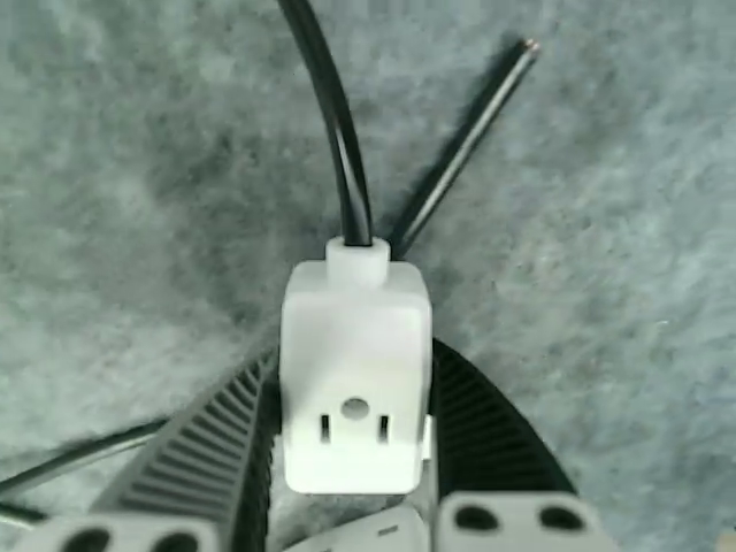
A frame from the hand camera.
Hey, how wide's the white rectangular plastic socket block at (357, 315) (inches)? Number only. 1.2
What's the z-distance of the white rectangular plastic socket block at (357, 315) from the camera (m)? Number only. 0.102
